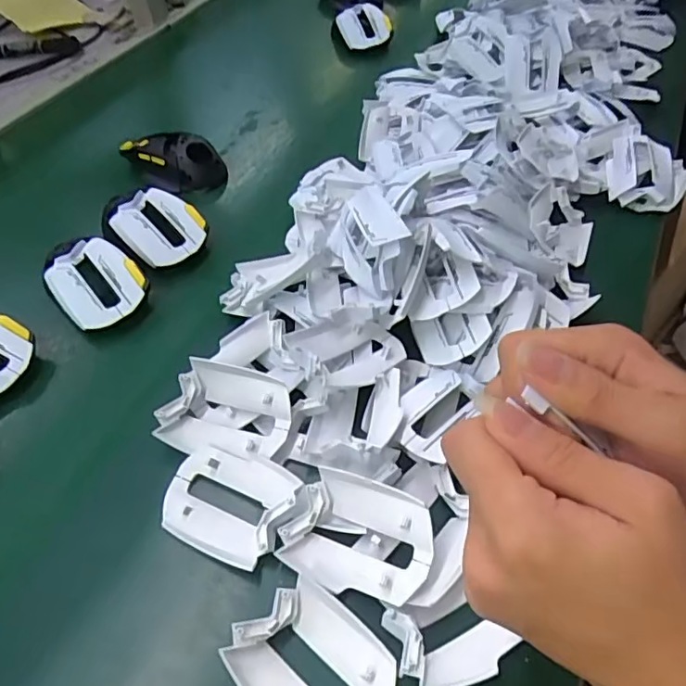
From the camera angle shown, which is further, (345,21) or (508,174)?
(345,21)

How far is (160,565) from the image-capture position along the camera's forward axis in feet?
1.068

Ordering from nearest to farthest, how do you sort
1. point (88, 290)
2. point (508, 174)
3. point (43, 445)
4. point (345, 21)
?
point (43, 445), point (88, 290), point (508, 174), point (345, 21)

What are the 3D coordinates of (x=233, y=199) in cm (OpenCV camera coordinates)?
(-10.8, -14.1, 55.7)

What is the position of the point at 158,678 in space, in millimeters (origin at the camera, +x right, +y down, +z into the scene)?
(-93, 170, 288)

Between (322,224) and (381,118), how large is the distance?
17.1cm

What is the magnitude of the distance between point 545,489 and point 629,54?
67.3 cm

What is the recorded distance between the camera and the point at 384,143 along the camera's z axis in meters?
0.540

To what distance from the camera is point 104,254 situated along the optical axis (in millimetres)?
450

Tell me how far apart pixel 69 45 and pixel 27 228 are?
0.248 m

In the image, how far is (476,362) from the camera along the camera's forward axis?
391mm

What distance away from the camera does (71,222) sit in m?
0.800

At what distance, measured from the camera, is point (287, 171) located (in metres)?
0.583

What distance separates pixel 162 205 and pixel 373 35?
41.9 centimetres

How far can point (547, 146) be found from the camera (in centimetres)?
53.4

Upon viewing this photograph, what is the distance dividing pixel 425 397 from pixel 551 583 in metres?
0.188

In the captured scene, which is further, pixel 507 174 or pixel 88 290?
pixel 507 174

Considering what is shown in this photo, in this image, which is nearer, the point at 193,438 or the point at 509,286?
the point at 193,438

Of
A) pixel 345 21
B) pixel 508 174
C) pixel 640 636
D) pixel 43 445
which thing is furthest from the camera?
pixel 345 21

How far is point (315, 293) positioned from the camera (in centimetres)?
41.7

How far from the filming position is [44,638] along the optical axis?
30.8cm

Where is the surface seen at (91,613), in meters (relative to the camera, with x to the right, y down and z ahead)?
(-0.140, 0.150, 0.316)

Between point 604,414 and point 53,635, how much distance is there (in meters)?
0.304
